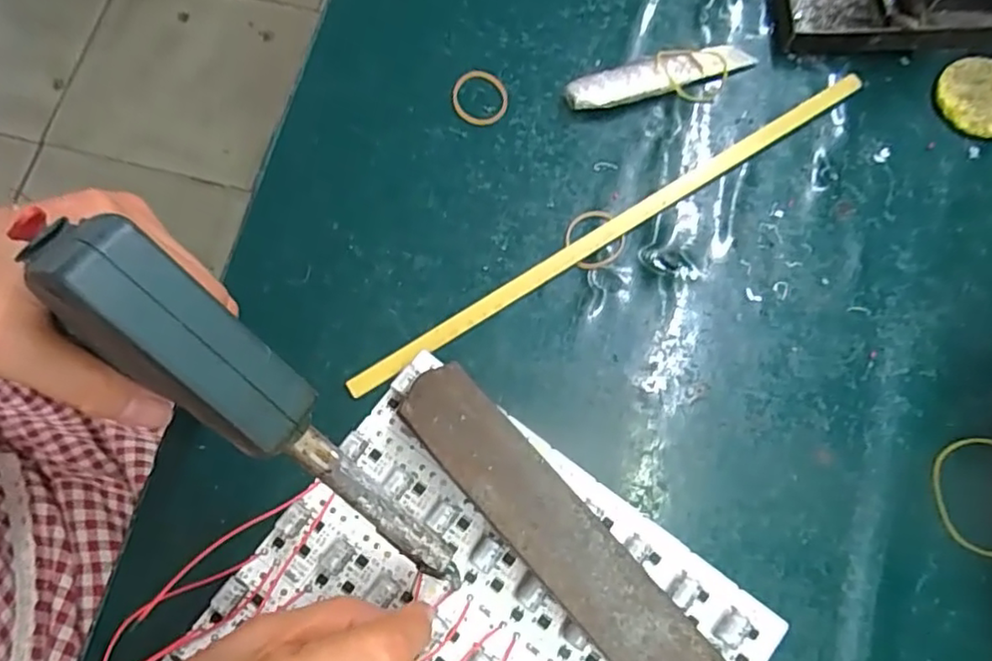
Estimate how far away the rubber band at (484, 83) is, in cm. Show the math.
Edges: (479, 69), (479, 128)
Physical size ≈ 3.2 cm
Size in the image = 128 − 69 = 59 px
Focal length ≈ 630 px
Depth = focal length × physical size ÷ size in the image = 630 × 3.2 ÷ 59 = 34.2 cm
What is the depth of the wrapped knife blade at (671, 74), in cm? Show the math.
Edges: (563, 96), (755, 57)
Physical size ≈ 10.5 cm
Size in the image = √((755 − 563)² + (96 − 57)²) = 196 px
Depth = focal length × physical size ÷ size in the image = 630 × 10.5 ÷ 196 = 33.8 cm
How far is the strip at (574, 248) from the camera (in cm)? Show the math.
Edges: (346, 391), (858, 79)
Physical size ≈ 30.2 cm
Size in the image = √((858 − 346)² + (391 − 79)²) = 600 px
Depth = focal length × physical size ÷ size in the image = 630 × 30.2 ÷ 600 = 31.7 cm
